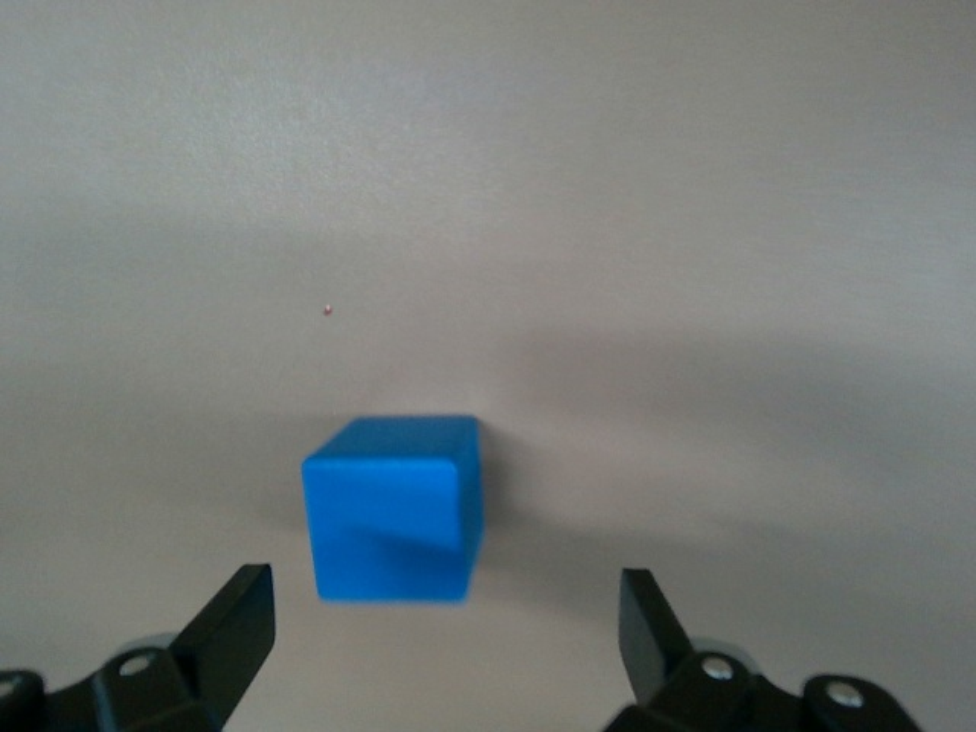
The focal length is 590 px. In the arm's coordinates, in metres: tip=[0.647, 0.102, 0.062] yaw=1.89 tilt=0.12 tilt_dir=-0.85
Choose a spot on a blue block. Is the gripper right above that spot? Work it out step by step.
Blue block: pixel (394, 511)
Where the gripper would land: (464, 548)
Error right in the image ≈ -0.021 m
Error up in the image ≈ 0.012 m
Image right, in the arm's axes = (cos(yaw), sin(yaw)) = (cos(1.89), sin(1.89)) = (-0.314, 0.949)
Image up, in the arm's axes = (-sin(yaw), cos(yaw)) = (-0.949, -0.314)
Move = error right · image right + error up · image up = -0.021 · (-0.314, 0.949) + 0.012 · (-0.949, -0.314) = (-0.005, -0.024) m
Target = tip + move = (0.647, 0.102) + (-0.005, -0.024) = (0.642, 0.078) m
Distance to move = √((-0.005)² + (-0.024)²) = 0.025 m
Lined up (within 0.02 m)? 0.025 ≥ 0.02, so no
